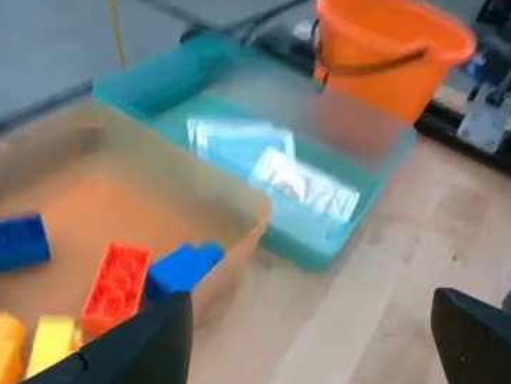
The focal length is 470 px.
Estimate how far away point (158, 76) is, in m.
0.461
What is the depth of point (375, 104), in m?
0.464
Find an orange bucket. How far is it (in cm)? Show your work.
Position in the image: (372, 48)
Edge pixels: (319, 15), (443, 78)
Span in pixels = √((443 - 319)² + (78 - 15)²) = 139 px
True span ≈ 13.3 cm
Depth = focal length × true span / span in pixels = 470 × 13.3 / 139 = 45.0 cm
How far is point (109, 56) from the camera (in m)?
2.229
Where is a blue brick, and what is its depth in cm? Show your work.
Position in the image: (9, 242)
Edge pixels: (2, 220), (12, 269)
Span in pixels = √((12 - 2)² + (269 - 220)²) = 50 px
True span ≈ 3.5 cm
Depth = focal length × true span / span in pixels = 470 × 3.5 / 50 = 32.9 cm
